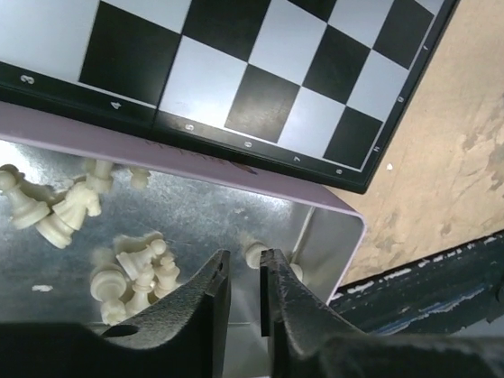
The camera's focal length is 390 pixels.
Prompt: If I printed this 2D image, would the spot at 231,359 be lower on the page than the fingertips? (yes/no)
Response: Yes.

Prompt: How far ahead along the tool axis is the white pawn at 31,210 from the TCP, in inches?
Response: About 1.0 in along the axis.

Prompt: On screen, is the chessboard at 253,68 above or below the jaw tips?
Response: In the image, the chessboard at 253,68 is above the jaw tips.

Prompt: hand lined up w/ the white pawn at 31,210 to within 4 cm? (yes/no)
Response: No.

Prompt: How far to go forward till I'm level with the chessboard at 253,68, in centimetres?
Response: Around 8.1 cm forward.

